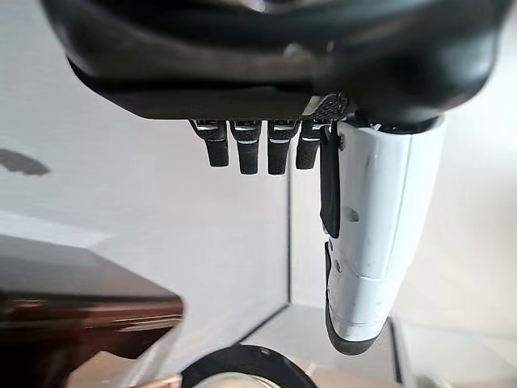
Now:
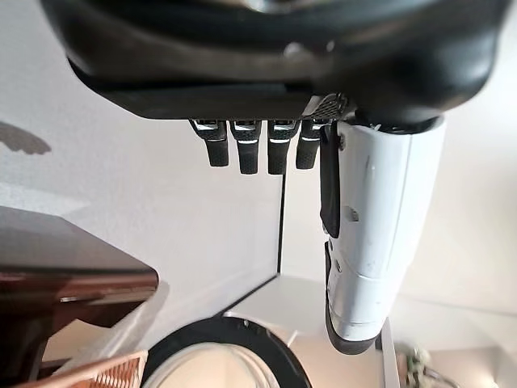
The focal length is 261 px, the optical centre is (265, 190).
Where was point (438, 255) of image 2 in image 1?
[451, 279]
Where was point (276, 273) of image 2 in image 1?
[288, 303]
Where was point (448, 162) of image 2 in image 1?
[452, 186]
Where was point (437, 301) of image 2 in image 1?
[455, 328]
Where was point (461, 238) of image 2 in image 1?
[473, 262]
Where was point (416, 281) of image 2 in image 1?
[431, 308]
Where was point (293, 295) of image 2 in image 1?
[306, 325]
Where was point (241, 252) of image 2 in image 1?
[253, 281]
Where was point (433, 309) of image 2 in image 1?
[451, 337]
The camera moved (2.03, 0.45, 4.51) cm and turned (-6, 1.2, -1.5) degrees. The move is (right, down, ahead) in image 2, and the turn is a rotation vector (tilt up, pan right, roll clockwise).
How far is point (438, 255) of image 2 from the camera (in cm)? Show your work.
Same point in image 1: (451, 279)
Lens distortion: small
With the camera's turn undone = (451, 279) rotated by (6, -1.2, 1.5) degrees = (436, 253)
Disparity in x = 436 - 438 = -2 px, too small to triangulate
Depth by eye ≈ 128.3 cm
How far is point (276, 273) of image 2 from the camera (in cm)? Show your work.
Same point in image 1: (288, 303)
Lens distortion: small
With the camera's turn undone = (288, 303) rotated by (6, -1.2, 1.5) degrees = (279, 272)
Disparity in x = 279 - 276 = 3 px, too small to triangulate
Depth by eye ≈ 160.3 cm
